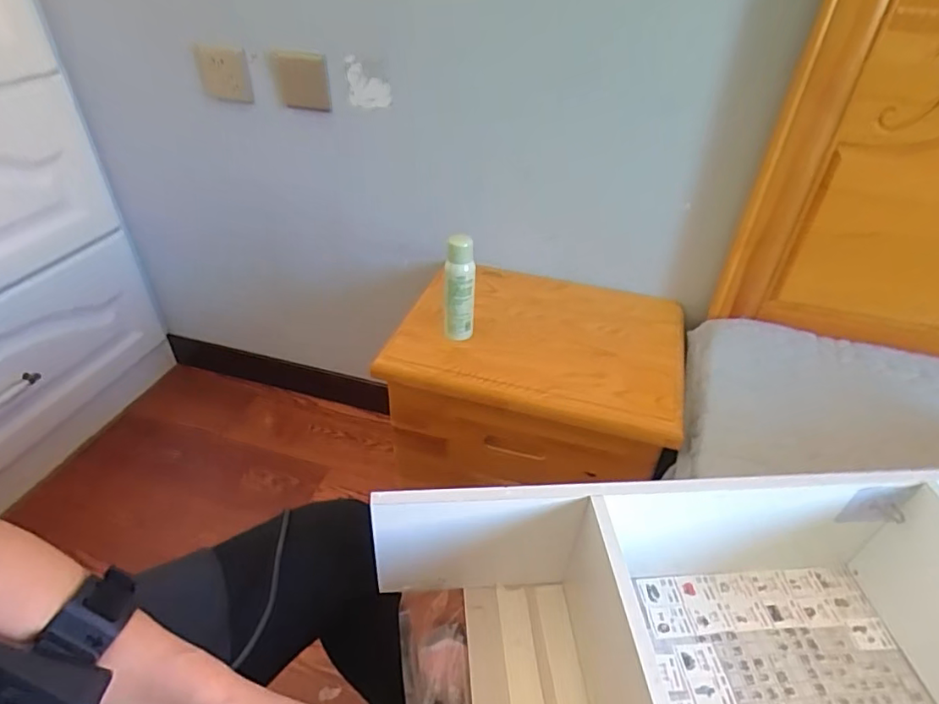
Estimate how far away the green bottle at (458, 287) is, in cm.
80.3
